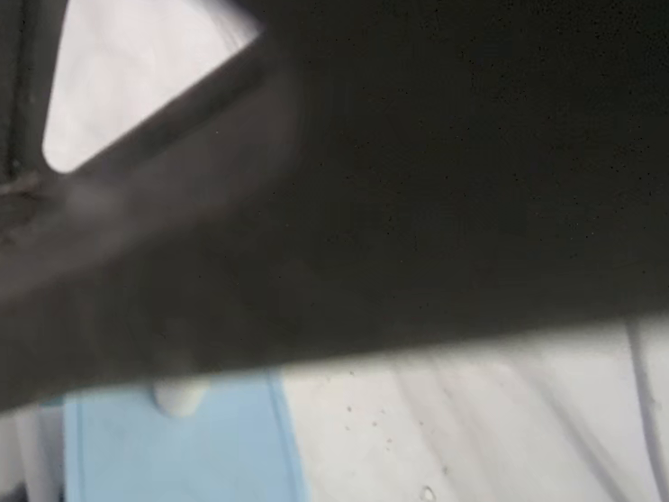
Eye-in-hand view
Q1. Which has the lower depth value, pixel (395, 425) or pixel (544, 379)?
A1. Pixel (395, 425) is closest.

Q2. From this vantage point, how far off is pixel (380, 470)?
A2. 16.9 centimeters from the camera.

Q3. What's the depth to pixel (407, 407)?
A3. It's roughly 18.4 centimeters from the lens.

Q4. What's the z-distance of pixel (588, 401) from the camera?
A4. That's 20.7 centimeters.

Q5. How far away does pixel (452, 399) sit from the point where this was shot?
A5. I'd say 19.1 centimeters.

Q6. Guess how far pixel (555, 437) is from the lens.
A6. 19.5 centimeters, roughly.

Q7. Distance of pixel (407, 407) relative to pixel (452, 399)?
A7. Somewhere around 1.4 centimeters.

